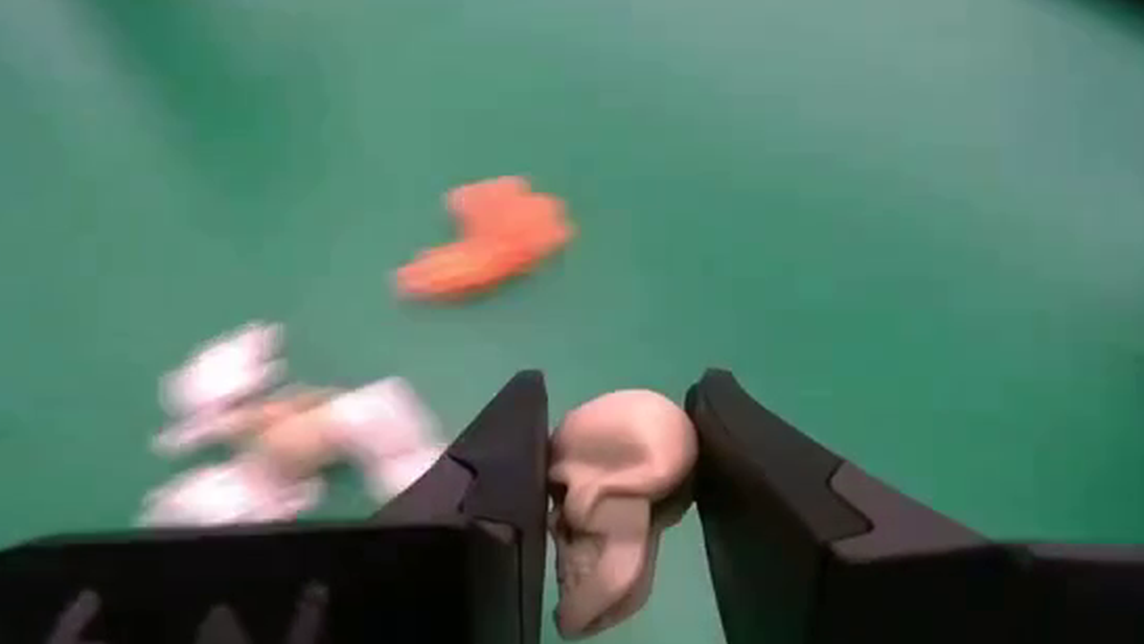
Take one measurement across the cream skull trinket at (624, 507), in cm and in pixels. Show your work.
True size ≈ 2.8 cm
Edge pixels: (624, 392), (624, 619)
Apparent size = 619 - 392 = 227 px
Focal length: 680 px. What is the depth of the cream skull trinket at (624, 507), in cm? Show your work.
Distance = focal length · true size / apparent size = 680 · 2.8 / 227 = 8.4 cm
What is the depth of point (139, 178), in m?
0.247
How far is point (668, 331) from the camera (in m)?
0.237
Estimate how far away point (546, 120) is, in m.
0.290
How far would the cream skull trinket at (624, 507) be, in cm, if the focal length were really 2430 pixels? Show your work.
Distance = focal length · true size / apparent size = 2430 · 2.8 / 227 = 30.0 cm
